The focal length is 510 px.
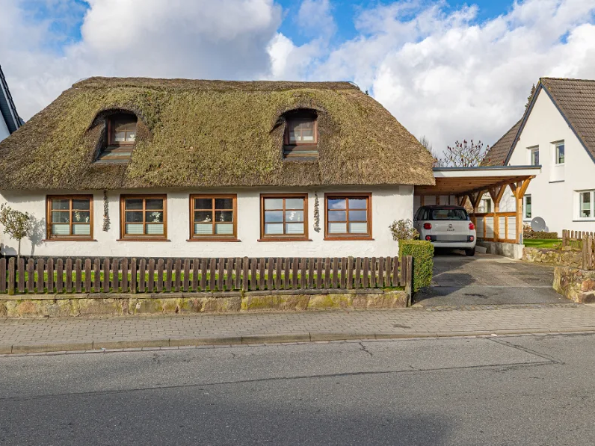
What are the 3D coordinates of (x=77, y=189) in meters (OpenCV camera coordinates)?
(-5.84, -0.89, 13.37)

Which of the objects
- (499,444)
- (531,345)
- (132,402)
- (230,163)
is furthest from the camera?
(230,163)

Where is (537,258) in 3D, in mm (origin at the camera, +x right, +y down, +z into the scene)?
(7650, 1118, 16311)

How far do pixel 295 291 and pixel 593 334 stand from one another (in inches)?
205

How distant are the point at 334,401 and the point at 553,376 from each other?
2.81 metres

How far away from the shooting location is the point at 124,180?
13249 mm

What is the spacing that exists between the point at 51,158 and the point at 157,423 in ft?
36.6

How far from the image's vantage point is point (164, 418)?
466cm

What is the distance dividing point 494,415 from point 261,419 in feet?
7.13

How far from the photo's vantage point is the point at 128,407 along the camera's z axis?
4.99m

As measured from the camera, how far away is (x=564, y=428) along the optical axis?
4.46 meters

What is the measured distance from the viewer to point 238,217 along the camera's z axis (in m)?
13.9

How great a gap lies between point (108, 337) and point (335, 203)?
774 cm

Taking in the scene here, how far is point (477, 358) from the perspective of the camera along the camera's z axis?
22.8 ft

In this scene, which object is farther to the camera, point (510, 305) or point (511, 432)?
point (510, 305)

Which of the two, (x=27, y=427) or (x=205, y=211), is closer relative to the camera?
(x=27, y=427)

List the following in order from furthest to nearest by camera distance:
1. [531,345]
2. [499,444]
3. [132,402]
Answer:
[531,345]
[132,402]
[499,444]

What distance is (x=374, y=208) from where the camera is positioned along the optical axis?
14.0 meters

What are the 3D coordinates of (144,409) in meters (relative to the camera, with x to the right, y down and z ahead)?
(-1.50, 1.82, 4.94)

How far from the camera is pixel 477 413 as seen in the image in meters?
4.83

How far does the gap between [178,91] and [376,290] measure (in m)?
9.19

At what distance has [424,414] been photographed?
4792 millimetres

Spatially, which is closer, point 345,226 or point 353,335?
point 353,335
